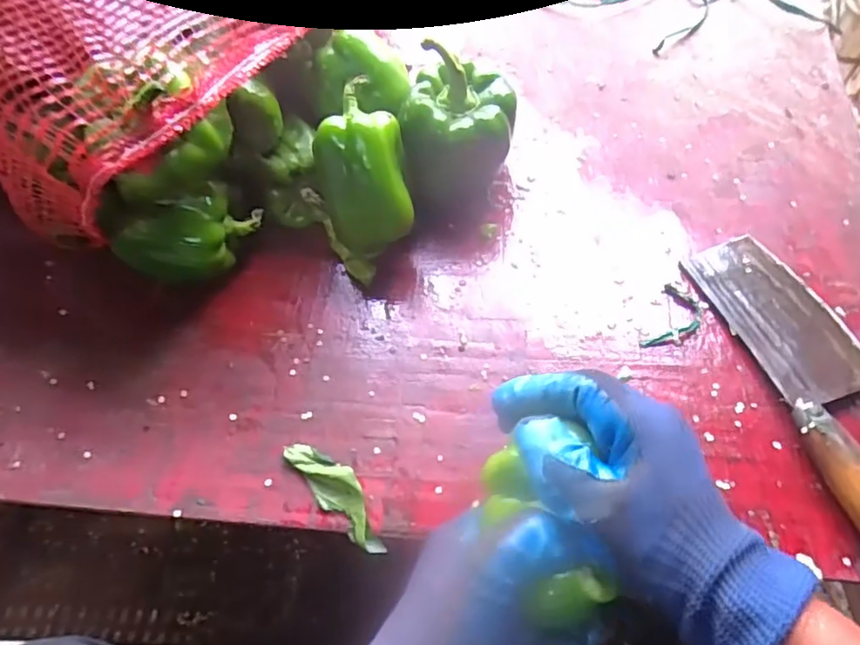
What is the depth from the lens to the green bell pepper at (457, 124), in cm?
49.6
